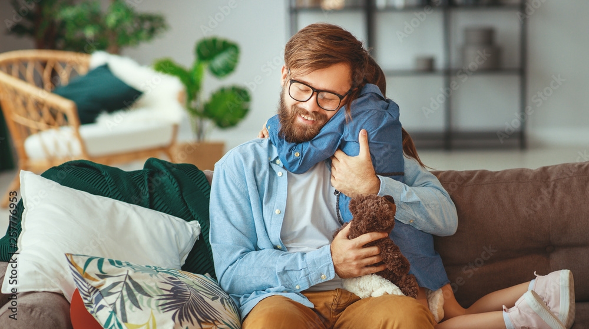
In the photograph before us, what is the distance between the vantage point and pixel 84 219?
1.19 m

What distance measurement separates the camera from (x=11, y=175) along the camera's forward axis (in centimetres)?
461

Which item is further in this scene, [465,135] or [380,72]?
[465,135]

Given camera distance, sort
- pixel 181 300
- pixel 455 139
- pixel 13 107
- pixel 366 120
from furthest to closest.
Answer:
pixel 455 139 → pixel 13 107 → pixel 366 120 → pixel 181 300

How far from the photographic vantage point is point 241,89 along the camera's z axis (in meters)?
4.08

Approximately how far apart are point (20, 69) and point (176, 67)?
2.08 m

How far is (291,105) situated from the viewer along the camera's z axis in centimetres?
125

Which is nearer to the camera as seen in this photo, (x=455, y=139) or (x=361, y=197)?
(x=361, y=197)

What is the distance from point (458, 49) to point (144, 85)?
3.17 m

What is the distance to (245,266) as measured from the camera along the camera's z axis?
117 cm

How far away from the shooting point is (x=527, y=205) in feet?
4.63

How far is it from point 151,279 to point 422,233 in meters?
0.68

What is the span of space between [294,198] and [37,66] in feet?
16.0

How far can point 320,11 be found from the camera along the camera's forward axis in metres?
5.05

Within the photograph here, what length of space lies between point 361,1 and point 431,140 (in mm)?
1634

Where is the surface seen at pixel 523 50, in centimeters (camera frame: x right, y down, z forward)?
(228, -113, 482)

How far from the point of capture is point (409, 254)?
122 cm

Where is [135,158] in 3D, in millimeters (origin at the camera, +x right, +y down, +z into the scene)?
(-1192, -48, 3633)

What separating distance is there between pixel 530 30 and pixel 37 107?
186 inches

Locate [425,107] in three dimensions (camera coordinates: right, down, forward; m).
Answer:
(1.41, -0.61, 5.22)

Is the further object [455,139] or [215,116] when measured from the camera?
[455,139]

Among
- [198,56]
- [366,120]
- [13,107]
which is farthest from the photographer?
[198,56]

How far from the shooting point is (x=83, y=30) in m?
4.47
